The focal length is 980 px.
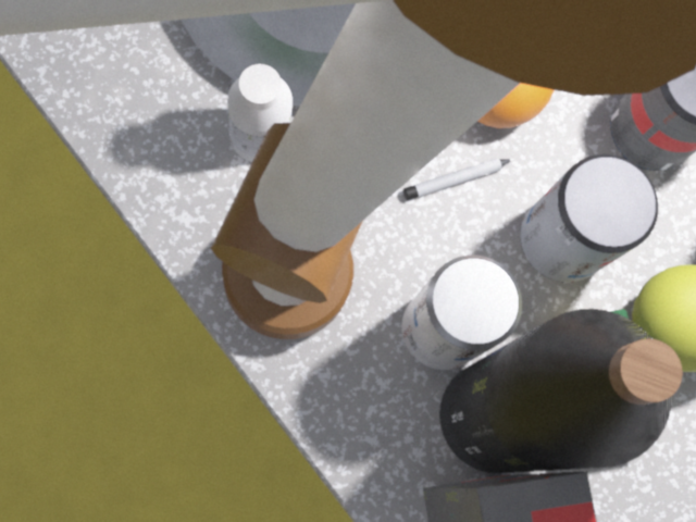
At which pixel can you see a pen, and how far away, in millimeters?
[455, 178], 799 millimeters

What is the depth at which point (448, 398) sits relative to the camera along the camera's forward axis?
2.416ft

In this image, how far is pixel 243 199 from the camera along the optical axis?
1.883 feet

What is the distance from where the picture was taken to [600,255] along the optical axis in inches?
27.66

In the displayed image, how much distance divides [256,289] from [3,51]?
0.295m

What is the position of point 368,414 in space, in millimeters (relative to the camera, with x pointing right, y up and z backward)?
(16, -120, -759)

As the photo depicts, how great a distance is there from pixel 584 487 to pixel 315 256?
8.18 inches

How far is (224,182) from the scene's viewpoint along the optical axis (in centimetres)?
79.1

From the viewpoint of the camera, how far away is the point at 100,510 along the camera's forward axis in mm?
1323

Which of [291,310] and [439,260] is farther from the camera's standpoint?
[439,260]

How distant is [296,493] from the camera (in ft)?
4.439

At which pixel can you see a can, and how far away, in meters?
(589, 218), 0.696 meters

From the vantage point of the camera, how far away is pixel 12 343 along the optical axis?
1.362 meters

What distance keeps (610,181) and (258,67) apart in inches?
10.47

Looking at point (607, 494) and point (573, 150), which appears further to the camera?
point (573, 150)

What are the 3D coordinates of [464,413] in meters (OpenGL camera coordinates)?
(0.080, -0.105, -0.673)

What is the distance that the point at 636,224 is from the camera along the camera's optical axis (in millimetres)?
698

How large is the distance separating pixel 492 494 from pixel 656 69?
39.5 centimetres

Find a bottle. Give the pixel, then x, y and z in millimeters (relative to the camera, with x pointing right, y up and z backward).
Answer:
(256,108), at (-67, 111, -707)
